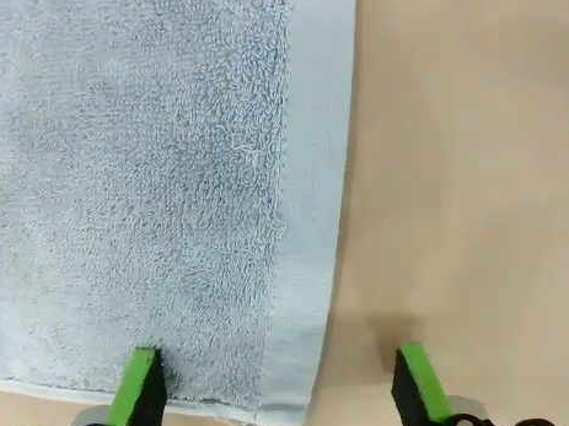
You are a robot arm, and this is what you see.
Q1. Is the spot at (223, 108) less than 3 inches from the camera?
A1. no

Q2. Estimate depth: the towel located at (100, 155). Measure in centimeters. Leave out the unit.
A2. 12

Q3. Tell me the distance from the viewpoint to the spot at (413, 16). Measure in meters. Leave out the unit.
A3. 0.12

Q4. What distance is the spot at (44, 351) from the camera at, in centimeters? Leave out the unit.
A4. 14

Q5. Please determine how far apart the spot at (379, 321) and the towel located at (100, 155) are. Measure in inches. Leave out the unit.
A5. 4

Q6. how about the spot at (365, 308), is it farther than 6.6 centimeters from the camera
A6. yes

